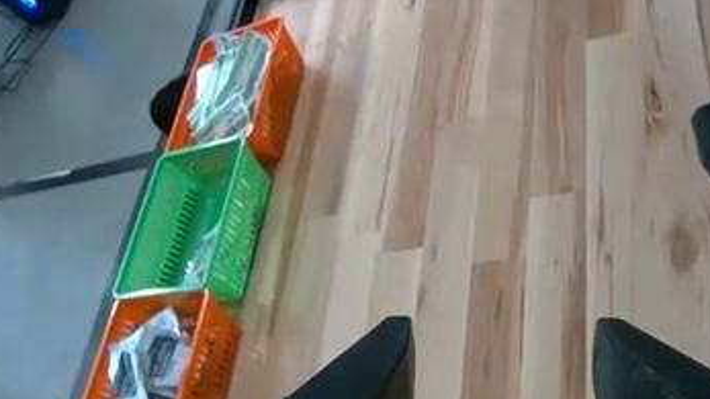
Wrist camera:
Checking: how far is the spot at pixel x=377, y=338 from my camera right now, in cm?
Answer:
I'd say 9.5 cm.
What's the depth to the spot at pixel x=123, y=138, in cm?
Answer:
The camera is 260.6 cm from the spot at pixel x=123, y=138.
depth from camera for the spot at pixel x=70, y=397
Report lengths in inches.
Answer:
80.3 in, roughly.
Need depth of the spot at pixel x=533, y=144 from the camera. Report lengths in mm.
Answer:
Around 515 mm.
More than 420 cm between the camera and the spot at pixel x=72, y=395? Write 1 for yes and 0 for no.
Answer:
0
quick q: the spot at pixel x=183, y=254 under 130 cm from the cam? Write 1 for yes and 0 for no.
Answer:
1
